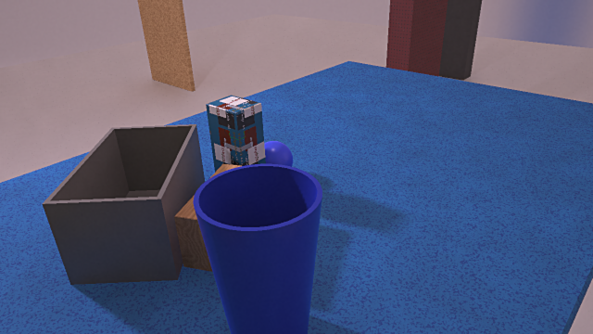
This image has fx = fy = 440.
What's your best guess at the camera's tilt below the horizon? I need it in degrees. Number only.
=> 27
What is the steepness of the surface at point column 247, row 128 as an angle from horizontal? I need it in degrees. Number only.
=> 90
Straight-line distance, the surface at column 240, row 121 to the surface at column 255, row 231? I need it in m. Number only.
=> 0.216
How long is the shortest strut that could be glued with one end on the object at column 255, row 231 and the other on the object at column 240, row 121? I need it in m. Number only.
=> 0.139
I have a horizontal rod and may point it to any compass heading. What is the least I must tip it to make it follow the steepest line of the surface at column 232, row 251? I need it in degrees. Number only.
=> 84
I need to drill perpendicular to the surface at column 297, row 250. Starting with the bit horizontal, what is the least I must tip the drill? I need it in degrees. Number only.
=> 6
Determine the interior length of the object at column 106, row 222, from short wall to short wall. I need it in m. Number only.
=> 0.136
